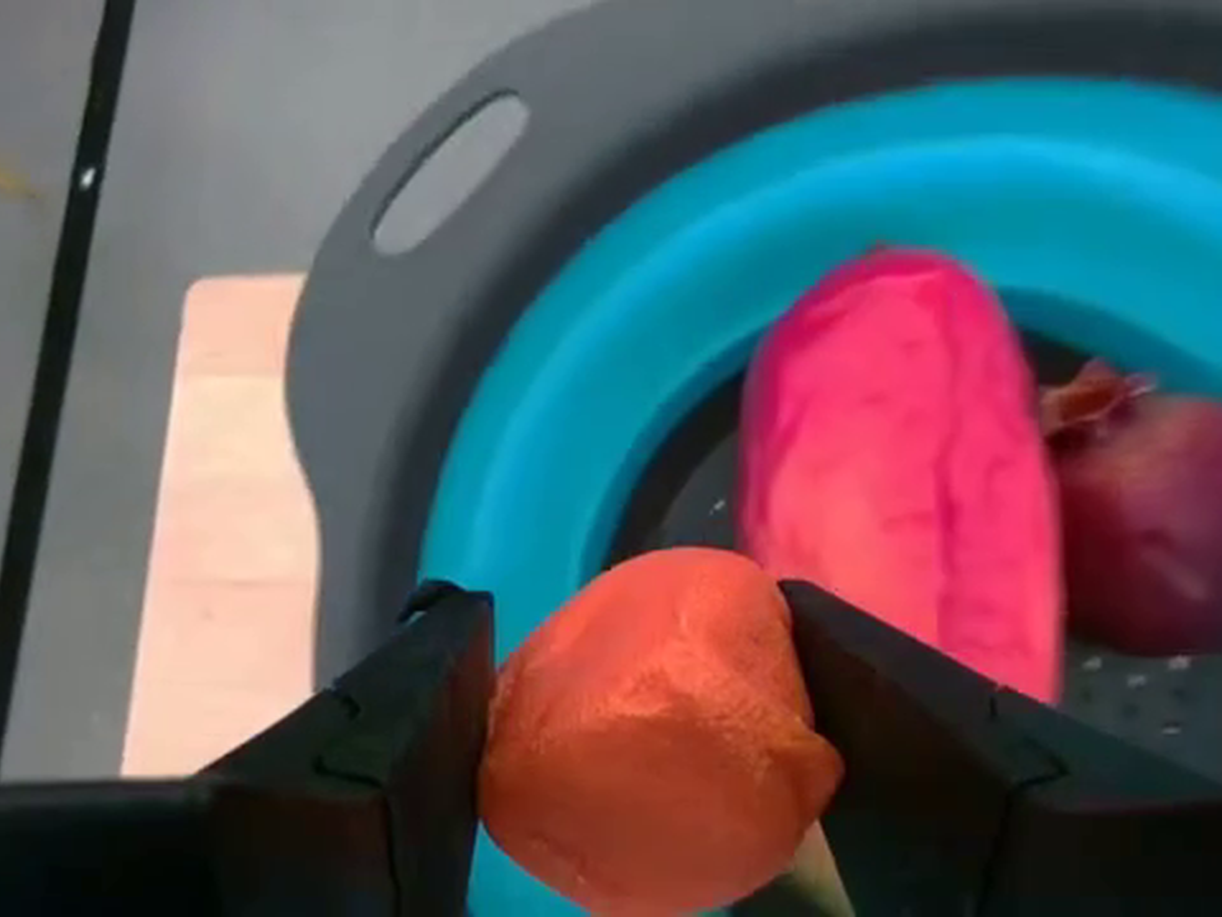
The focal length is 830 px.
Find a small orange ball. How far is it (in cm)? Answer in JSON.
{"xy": [653, 742], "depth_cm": 8.1}
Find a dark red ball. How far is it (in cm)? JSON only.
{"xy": [1174, 520], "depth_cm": 13.9}
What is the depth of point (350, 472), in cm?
12.6
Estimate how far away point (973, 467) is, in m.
0.129
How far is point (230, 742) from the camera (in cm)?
33.8
